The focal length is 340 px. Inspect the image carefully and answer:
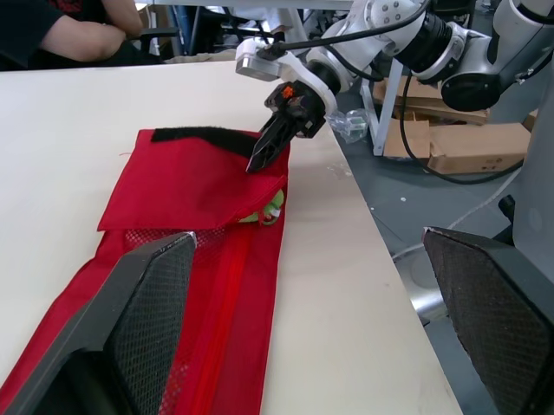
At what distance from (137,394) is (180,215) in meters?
0.248

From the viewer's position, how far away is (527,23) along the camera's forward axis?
29.2 centimetres

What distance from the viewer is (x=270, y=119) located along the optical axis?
0.348 metres

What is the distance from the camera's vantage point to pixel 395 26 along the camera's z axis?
1.008 feet

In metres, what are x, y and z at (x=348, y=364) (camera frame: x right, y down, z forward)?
(0.053, 0.115, 0.249)

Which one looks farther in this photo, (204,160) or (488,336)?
(204,160)

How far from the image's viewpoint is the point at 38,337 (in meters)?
0.250

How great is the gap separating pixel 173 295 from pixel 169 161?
10.71 inches

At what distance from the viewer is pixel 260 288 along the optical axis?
28.5cm

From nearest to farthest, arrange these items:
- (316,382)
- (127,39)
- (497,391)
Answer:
1. (497,391)
2. (316,382)
3. (127,39)

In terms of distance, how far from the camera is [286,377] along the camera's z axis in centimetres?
24.1

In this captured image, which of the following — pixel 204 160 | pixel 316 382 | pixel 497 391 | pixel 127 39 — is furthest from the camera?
pixel 127 39

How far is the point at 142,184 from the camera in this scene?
0.319 metres

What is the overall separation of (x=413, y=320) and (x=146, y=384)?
0.257 meters

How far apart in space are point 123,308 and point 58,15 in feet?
3.297

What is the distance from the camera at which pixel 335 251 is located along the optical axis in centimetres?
32.2

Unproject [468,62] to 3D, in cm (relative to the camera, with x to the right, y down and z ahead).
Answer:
(20.0, -15.1, 35.1)

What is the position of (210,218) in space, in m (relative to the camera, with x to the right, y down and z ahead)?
(-0.060, 0.010, 0.307)

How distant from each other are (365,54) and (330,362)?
0.911ft

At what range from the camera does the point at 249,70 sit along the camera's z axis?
31.3 centimetres

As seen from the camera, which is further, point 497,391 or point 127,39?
point 127,39

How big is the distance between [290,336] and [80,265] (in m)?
0.195

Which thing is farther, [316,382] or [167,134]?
[167,134]
